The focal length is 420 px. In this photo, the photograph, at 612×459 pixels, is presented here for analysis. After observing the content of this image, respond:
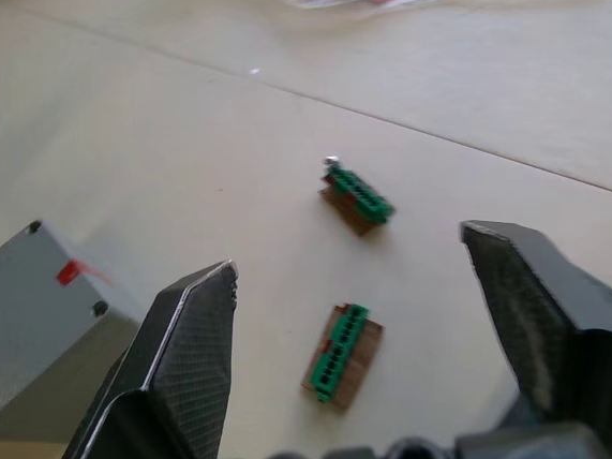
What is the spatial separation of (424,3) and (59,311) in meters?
0.31

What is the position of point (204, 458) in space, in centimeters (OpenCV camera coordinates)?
(-1.7, 3.9, 7.1)

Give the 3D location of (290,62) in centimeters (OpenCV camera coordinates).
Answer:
(-1.1, -12.2, 30.9)

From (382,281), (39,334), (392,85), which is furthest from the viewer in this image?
(392,85)

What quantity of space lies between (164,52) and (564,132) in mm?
293

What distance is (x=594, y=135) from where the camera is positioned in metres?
0.24

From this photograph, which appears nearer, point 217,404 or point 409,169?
point 217,404

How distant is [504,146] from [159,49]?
0.886 feet

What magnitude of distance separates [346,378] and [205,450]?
0.12 meters

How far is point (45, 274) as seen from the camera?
0.18 m

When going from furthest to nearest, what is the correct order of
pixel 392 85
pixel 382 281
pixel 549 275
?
1. pixel 392 85
2. pixel 382 281
3. pixel 549 275

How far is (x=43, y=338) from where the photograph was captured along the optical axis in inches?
6.39

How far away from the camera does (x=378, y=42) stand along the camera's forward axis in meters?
0.30

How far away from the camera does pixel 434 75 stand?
280mm

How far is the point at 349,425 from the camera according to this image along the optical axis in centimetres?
18.2

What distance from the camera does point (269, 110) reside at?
0.29m

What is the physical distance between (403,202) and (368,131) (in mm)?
57

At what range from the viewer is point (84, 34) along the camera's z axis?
364 millimetres

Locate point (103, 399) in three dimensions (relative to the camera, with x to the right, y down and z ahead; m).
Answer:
(-0.030, 0.025, 0.062)

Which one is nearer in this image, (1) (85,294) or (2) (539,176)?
(1) (85,294)

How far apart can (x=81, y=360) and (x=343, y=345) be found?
108 mm

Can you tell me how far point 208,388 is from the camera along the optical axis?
7.7 cm
